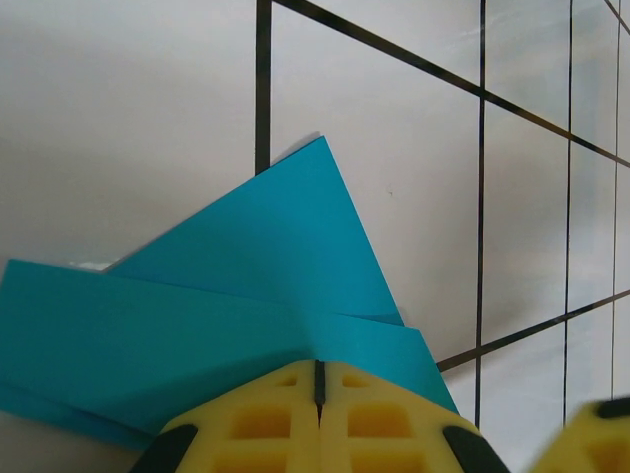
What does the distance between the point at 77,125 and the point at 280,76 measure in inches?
1.75

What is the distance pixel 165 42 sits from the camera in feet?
0.240

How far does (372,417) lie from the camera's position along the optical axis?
0.237ft

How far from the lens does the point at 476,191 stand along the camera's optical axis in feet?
0.493

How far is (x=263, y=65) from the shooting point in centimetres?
8.7

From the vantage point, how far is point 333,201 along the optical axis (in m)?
0.100

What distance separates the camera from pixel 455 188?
14.0 cm

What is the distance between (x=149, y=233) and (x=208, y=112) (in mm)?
27

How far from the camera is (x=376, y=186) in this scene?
113mm

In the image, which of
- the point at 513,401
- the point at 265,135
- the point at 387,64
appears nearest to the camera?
the point at 265,135

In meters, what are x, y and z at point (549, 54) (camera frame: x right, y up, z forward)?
(0.118, 0.091, 0.197)

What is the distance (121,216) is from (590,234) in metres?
0.270

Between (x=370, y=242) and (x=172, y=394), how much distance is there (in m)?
0.063

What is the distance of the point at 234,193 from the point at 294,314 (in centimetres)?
3.1

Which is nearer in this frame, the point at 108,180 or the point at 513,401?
the point at 108,180

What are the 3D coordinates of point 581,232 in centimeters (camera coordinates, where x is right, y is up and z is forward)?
(15.8, 0.2, 23.3)

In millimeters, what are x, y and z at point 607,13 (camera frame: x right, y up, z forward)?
(193, 147, 260)

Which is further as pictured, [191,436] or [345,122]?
[345,122]

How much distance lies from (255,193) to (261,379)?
1.53 inches

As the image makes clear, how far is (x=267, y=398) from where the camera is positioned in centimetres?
7.3

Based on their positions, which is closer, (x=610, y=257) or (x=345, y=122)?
(x=345, y=122)

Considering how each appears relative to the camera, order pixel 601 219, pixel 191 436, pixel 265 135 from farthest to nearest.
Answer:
pixel 601 219
pixel 265 135
pixel 191 436

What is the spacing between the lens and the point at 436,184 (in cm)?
13.2
